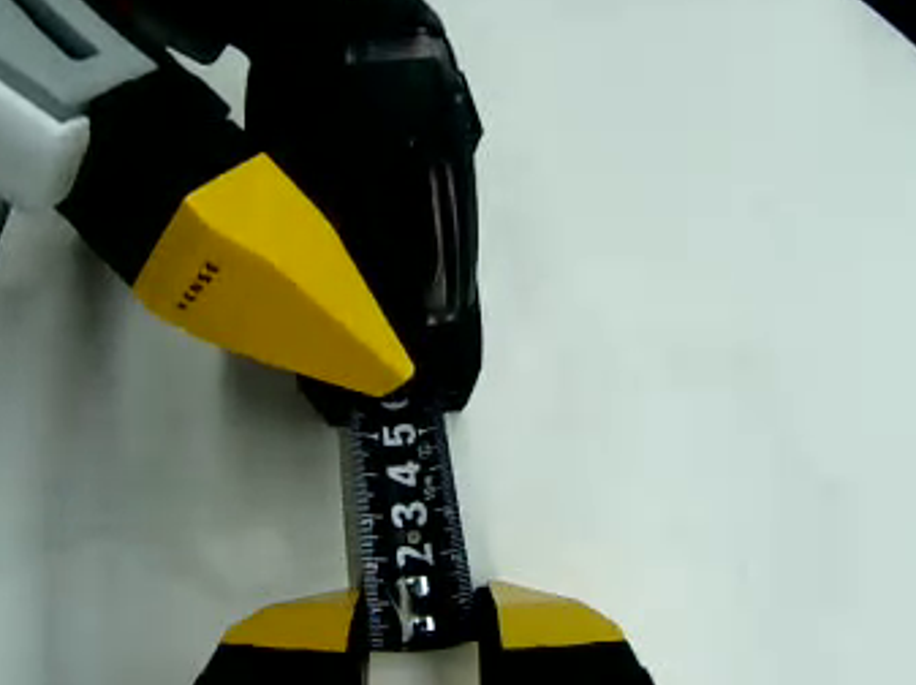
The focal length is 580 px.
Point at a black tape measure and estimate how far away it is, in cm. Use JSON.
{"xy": [398, 479], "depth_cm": 12.4}
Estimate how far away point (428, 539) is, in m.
0.119
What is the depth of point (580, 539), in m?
0.128
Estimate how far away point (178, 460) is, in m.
0.144
